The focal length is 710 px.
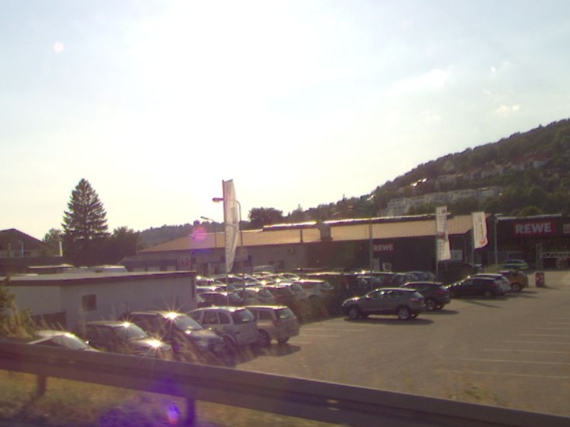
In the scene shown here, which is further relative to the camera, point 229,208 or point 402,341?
point 229,208

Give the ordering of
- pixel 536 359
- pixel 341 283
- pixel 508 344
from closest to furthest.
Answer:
pixel 536 359 → pixel 508 344 → pixel 341 283

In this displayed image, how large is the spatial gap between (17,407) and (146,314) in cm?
1825

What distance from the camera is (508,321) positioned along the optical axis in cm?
3754

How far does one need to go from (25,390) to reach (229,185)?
25.8 metres

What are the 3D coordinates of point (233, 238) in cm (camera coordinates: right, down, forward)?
(-239, 108, 3279)

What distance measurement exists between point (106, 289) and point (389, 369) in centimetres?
1087

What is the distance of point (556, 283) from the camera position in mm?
74721

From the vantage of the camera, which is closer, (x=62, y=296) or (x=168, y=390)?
(x=168, y=390)

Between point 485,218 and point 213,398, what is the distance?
62.8 metres

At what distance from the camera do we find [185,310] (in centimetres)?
3036

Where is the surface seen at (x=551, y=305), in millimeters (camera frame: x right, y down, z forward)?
(16737, 5730, 48197)

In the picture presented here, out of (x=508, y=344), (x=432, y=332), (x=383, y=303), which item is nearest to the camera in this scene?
(x=508, y=344)

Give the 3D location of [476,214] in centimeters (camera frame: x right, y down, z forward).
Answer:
(1662, 18, 6662)

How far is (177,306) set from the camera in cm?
2959

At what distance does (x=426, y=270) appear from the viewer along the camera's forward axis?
61.4 meters

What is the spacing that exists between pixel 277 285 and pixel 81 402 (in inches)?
1359

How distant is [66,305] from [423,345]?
1336cm

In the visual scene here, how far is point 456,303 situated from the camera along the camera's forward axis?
51.1m

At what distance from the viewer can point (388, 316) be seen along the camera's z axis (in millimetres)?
38331

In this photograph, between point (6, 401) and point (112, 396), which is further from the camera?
point (112, 396)

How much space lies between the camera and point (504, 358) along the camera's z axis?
2423 cm

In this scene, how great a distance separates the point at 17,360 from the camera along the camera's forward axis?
6890mm
